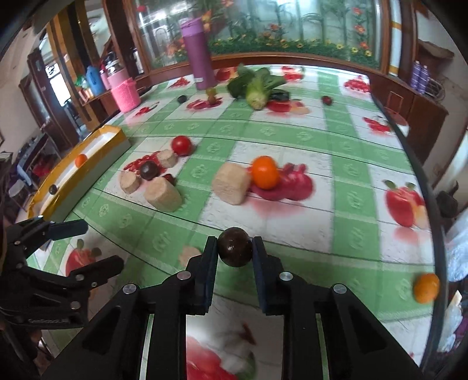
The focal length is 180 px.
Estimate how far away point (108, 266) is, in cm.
11.2
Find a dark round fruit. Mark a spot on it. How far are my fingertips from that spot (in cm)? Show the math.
Where the fingertips would meet: at (234, 244), depth ≈ 12.9 cm
Dark round fruit: at (234, 244), depth ≈ 10.9 cm
Forward = object depth − fingertip depth = 10.9 − 12.9 = -2.0 cm
Right of the fingertips ≈ 0.0 cm
Down from the fingertips ≈ -0.5 cm
Total distance = √(forward² + right² + down²) = √((-2.0)² + 0.0² + (-0.5)²) = 2.1 cm
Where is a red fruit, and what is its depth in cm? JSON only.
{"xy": [181, 144], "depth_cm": 23.7}
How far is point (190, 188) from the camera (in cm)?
21.4
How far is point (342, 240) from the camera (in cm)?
14.6
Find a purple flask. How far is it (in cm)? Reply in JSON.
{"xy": [199, 54], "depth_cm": 36.3}
